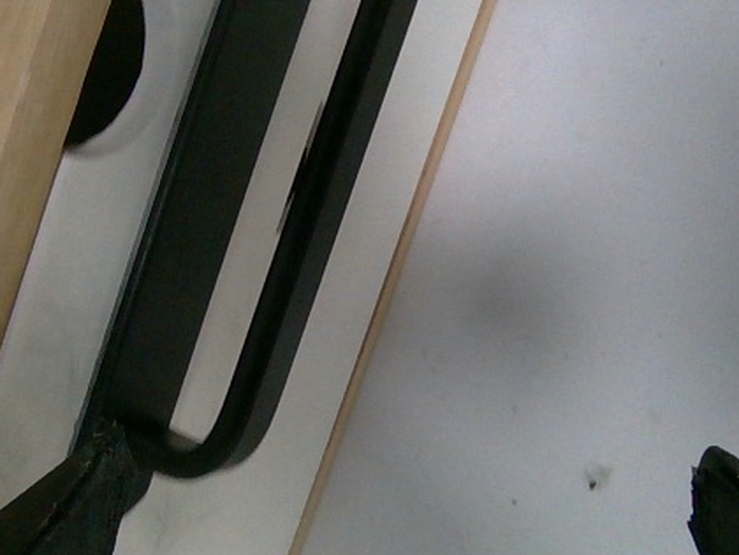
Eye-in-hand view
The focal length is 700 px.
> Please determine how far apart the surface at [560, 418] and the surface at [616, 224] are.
7.9 cm
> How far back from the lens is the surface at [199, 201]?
15.1 cm
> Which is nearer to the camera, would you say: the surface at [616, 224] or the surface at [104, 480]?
the surface at [104, 480]
